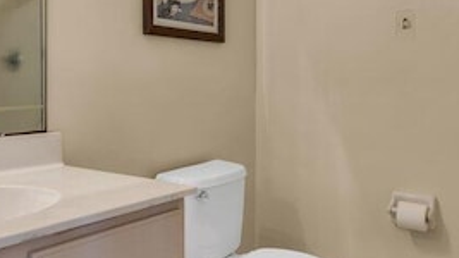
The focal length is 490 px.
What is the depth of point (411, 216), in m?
1.854
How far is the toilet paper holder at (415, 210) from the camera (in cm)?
187.7
